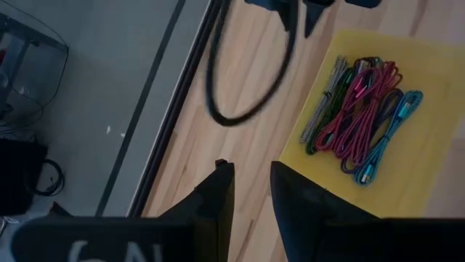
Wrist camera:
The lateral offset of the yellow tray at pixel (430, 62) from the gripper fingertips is 0.298 m right.
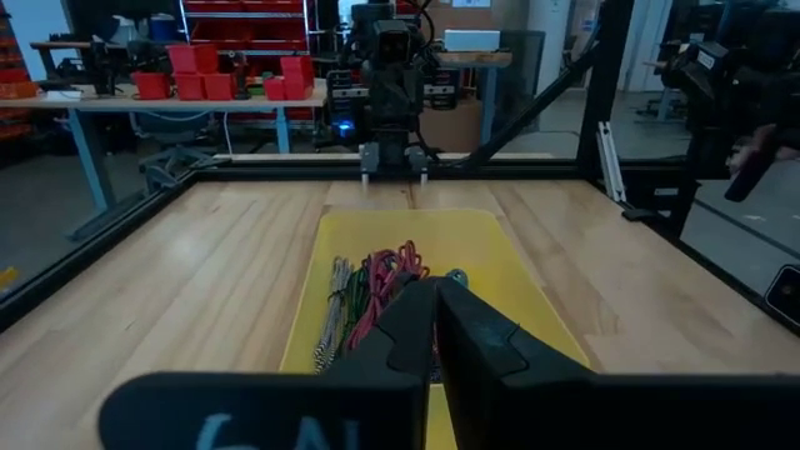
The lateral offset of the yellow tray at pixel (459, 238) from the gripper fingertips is 0.053 m right.
